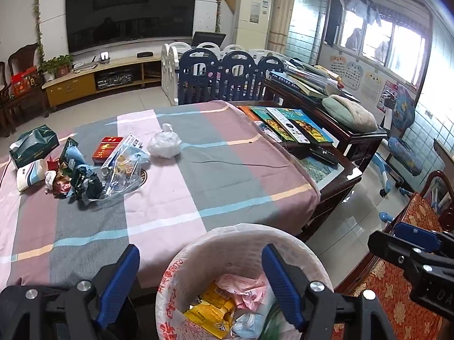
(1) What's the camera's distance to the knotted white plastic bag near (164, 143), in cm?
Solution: 41.8 cm
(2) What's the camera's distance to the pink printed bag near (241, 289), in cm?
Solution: 37.1 cm
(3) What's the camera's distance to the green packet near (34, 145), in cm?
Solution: 39.9 cm
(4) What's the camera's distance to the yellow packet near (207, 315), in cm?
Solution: 32.7 cm
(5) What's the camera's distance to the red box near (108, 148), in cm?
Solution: 44.7 cm
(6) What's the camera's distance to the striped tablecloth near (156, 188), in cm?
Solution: 39.1 cm
